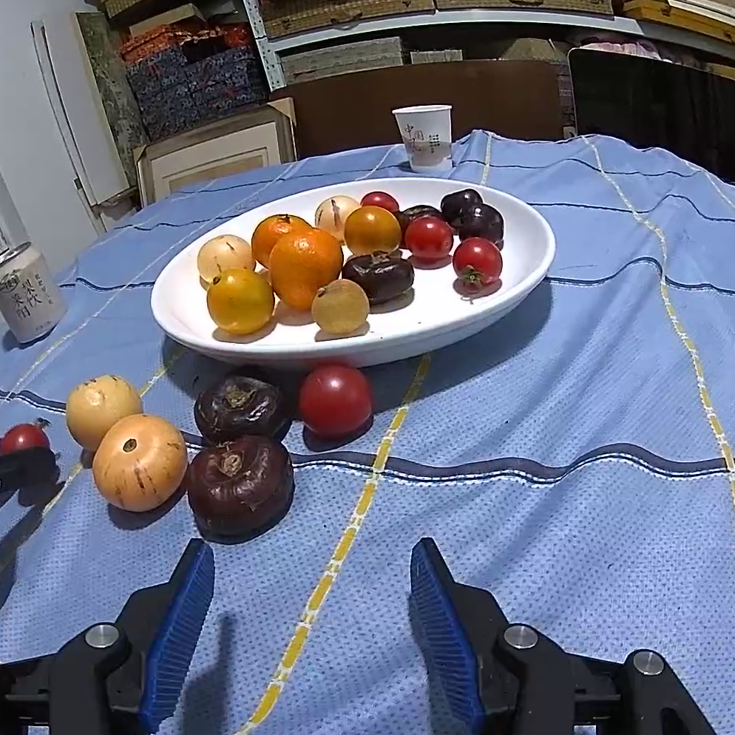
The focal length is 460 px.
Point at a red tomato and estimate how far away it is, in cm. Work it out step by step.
Pixel: (333, 395)
Opposite edges: (335, 364), (335, 437)
Apparent span = 437 - 364 = 73 px
Physical span: about 3.0 cm
Distance = focal length * physical span / apparent span = 460 * 3.0 / 73 = 18.9 cm
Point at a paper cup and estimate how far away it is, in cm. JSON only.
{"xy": [424, 128], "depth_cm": 43.9}
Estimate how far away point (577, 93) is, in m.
0.816
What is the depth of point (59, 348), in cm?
34.9
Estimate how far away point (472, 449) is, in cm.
17.1
